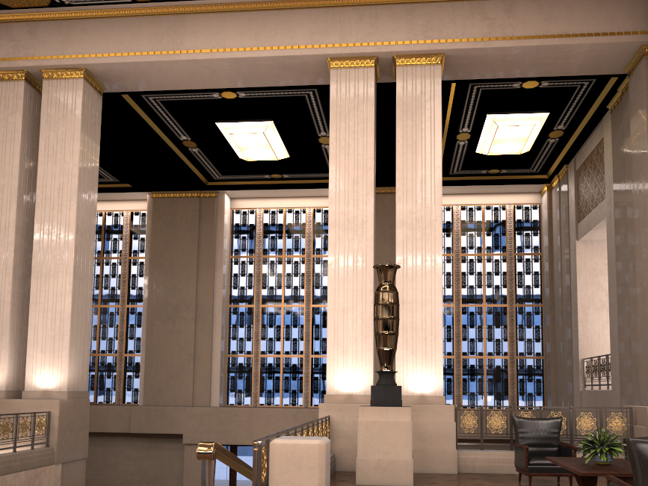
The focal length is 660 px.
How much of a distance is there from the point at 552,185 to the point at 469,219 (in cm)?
221

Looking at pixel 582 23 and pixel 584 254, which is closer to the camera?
pixel 582 23

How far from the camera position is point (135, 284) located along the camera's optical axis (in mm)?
18121

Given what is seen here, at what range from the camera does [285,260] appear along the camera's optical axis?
58.3 ft

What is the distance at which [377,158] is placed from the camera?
1513 cm

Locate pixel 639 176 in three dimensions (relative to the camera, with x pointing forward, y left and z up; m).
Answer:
(10.20, -4.83, 1.01)

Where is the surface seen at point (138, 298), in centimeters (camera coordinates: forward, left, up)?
(1802, 506, -154)

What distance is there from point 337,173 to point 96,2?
472 cm

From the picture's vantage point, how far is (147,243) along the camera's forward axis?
17718 mm

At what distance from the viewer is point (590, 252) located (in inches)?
565

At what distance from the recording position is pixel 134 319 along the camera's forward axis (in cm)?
1790

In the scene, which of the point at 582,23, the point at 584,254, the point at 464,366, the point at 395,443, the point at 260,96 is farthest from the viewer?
the point at 464,366

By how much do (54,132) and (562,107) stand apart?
29.7 feet

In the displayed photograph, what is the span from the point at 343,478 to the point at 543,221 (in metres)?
10.8

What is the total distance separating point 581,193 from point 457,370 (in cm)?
529

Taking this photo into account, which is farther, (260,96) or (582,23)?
(260,96)

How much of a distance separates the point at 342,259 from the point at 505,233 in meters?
8.46

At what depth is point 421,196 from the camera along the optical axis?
10142 mm

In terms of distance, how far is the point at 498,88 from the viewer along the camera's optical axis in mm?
12020

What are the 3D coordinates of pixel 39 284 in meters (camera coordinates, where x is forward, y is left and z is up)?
(10.55, 4.52, -0.66)

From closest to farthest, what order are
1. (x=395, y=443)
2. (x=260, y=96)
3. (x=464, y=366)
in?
(x=395, y=443) < (x=260, y=96) < (x=464, y=366)

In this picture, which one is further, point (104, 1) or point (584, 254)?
point (584, 254)

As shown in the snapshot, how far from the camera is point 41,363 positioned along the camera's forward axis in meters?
10.3
